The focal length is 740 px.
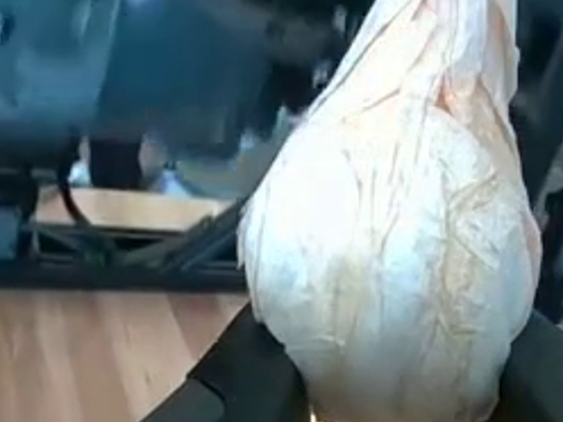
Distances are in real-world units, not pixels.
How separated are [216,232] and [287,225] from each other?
54.9cm

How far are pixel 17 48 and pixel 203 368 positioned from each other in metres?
0.09

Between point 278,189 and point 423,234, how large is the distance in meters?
0.02

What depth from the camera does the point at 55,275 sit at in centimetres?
57.7

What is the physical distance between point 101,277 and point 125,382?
0.378 ft

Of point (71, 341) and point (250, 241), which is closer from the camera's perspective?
point (250, 241)

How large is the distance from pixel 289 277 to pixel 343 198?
11 millimetres

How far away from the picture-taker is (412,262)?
7.7cm

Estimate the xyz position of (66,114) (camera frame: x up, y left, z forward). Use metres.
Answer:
(0.019, 0.041, 0.144)

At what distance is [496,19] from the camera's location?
8.7 centimetres

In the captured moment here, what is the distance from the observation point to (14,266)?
1.843 ft

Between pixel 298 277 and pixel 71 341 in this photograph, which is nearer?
pixel 298 277

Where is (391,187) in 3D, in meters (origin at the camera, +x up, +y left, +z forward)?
(0.003, -0.012, 0.078)

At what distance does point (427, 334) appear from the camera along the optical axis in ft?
0.26

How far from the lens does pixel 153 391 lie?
50.5 centimetres

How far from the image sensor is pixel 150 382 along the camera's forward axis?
0.51m

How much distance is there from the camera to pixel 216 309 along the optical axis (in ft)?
2.02

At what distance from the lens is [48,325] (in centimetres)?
53.9

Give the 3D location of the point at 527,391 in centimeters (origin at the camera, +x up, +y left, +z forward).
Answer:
(-1.8, -2.5, 7.2)

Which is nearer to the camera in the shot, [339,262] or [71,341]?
[339,262]
